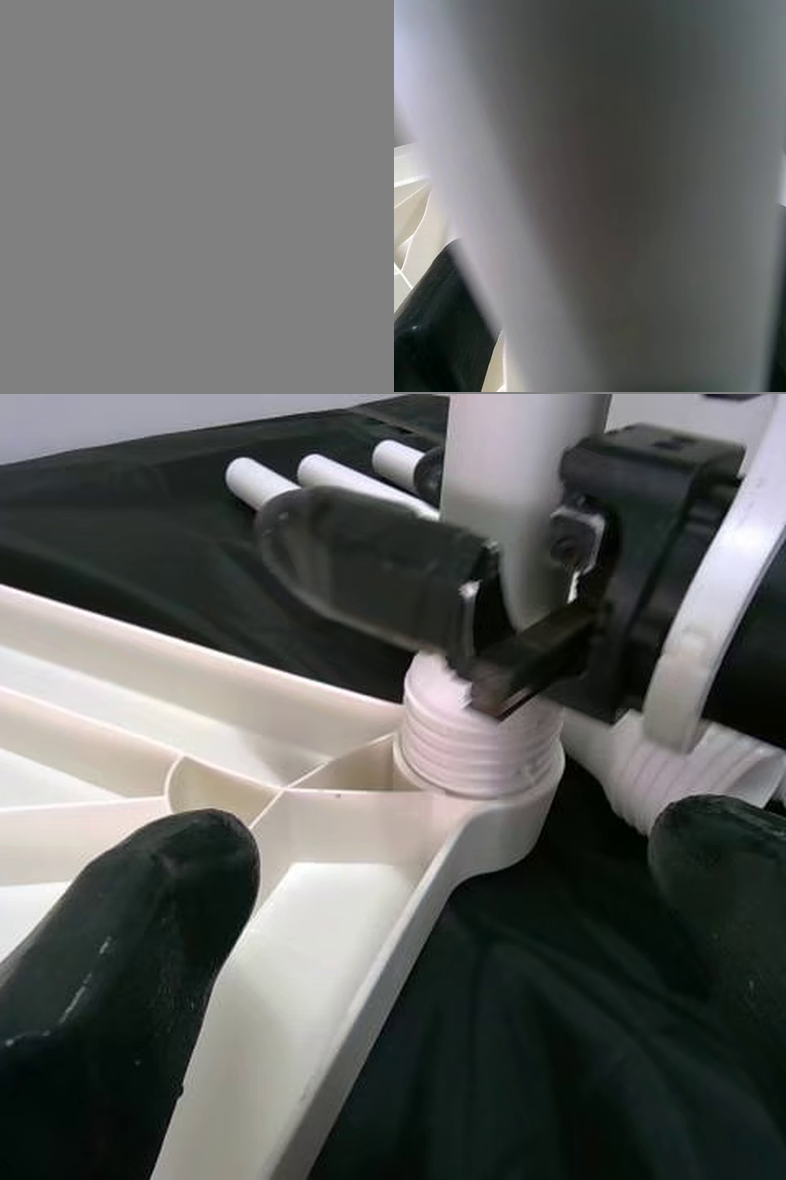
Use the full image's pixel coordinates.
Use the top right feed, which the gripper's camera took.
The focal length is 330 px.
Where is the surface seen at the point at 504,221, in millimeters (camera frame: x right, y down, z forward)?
(-15, 5, 59)

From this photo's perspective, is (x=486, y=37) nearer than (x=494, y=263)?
Yes

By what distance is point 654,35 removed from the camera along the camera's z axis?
0.042 m

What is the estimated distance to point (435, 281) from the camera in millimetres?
67

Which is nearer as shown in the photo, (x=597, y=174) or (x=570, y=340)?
(x=597, y=174)

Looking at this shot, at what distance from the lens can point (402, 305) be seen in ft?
0.218

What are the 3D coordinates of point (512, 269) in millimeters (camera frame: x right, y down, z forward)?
(-15, 14, 63)

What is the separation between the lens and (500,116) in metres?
0.049

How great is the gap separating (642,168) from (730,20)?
2.2cm

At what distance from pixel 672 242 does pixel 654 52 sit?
3.0 centimetres

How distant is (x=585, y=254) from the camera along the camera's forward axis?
0.056m

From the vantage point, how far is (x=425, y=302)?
2.44 inches

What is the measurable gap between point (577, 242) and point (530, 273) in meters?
0.014

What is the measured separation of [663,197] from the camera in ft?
0.166

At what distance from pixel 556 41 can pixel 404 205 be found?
0.940ft

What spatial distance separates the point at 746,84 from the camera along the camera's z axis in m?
0.046
